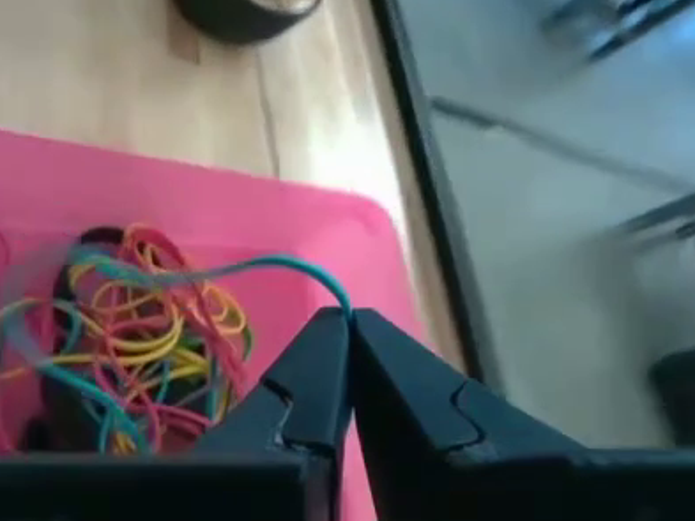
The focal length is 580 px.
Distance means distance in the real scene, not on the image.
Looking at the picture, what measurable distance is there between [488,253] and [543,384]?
18.56 inches

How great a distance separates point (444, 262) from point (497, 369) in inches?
3.39

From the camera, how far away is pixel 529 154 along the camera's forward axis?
2.51 m

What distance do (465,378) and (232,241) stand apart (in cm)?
26.0

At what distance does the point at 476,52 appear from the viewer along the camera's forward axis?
2522 mm

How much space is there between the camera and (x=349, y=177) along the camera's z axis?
419 mm

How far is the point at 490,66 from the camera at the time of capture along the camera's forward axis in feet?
8.39

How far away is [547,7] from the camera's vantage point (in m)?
3.21

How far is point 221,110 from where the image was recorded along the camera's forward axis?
36.2 centimetres

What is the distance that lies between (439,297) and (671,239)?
3.11 meters

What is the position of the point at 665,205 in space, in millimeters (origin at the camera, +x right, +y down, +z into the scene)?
(1576, -275, 2967)

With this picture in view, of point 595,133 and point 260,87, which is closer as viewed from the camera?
point 260,87

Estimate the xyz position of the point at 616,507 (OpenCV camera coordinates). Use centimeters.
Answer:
(1.7, 1.6, 3.8)

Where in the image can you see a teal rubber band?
(320, 276)

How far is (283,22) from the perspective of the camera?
35.9 centimetres

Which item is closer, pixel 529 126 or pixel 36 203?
pixel 36 203

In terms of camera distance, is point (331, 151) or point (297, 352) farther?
point (331, 151)

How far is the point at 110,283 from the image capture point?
0.25m
